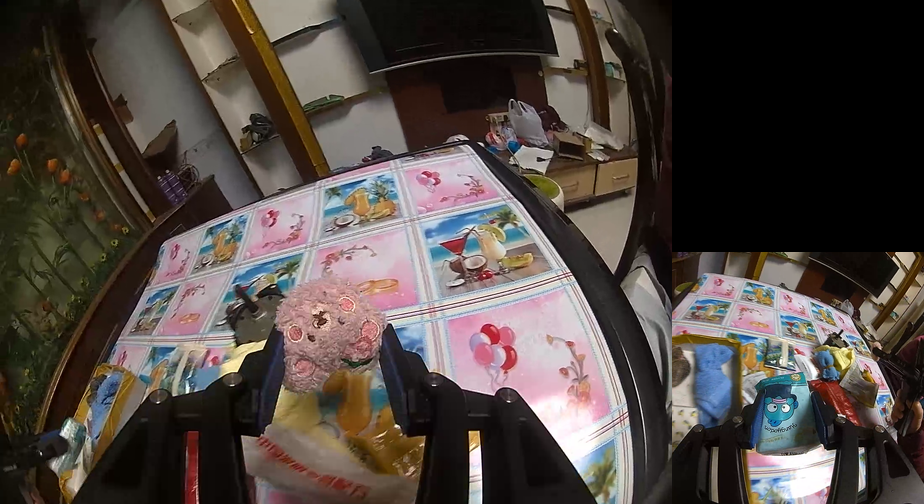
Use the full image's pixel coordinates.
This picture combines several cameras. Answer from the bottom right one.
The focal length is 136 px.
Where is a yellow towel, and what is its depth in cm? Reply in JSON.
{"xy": [842, 358], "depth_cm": 30.7}
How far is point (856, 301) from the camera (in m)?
1.724
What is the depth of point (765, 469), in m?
0.156
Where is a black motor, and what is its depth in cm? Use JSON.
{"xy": [836, 341], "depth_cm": 34.3}
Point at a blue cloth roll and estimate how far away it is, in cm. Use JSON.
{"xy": [828, 365], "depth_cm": 29.8}
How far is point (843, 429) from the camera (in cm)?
6.6
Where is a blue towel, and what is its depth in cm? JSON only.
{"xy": [710, 381], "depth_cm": 16.6}
